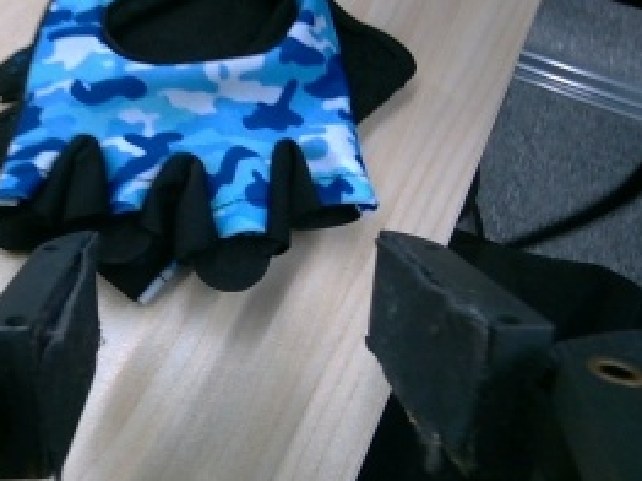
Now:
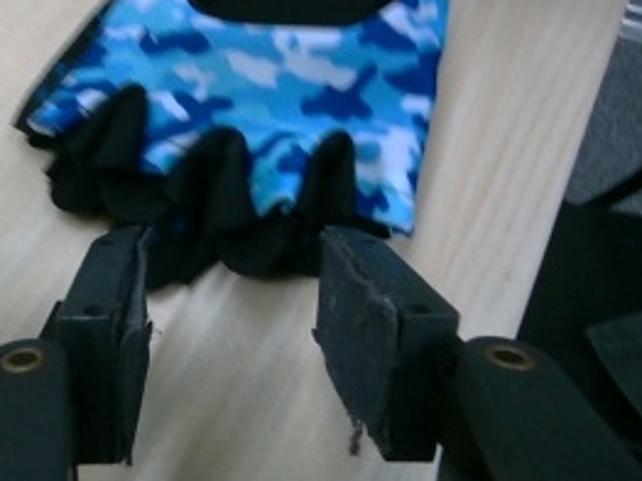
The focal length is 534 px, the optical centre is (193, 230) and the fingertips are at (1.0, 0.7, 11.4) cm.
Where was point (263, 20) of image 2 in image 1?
[193, 59]
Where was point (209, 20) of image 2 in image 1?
[141, 66]
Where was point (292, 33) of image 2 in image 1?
[221, 63]
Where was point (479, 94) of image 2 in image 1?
[384, 132]
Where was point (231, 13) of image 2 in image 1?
[160, 56]
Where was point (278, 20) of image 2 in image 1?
[206, 57]
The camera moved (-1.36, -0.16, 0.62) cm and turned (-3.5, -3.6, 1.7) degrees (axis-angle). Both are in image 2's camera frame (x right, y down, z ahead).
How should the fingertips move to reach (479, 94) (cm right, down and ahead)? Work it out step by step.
In image 1: (384, 132)
Lens distortion: small
With the camera's turn undone = (384, 132) rotated by (3.5, 3.6, -1.7) degrees = (422, 89)
Parallax in x = 422 - 479 = -57 px
Pixels from centre = 422 - 193 = 229 px
Depth = (focal length × move right - pixels from centre × move ahead) / parallax = (534 × (-1.36) - 229 × 0.62) / (-57) = (-726.24 - 141.98) / (-57) = -868.22 / (-57) = 15.2 cm
Right of the camera = (x - centre x) × depth / focal length = (479 - 193) × 15.2 / 534 = 8.1 cm
Down from the camera = (y - centre y) × depth / focal length = (94 - 230) × 15.2 / 534 = -3.9 cm
Offset = (right, down, depth) - fingertips = (8.1, -3.9, 15.2) - (1.0, 0.7, 11.4) = (7.1, -4.6, 3.8) cm
If I closed now, would that point be between the fingertips? no
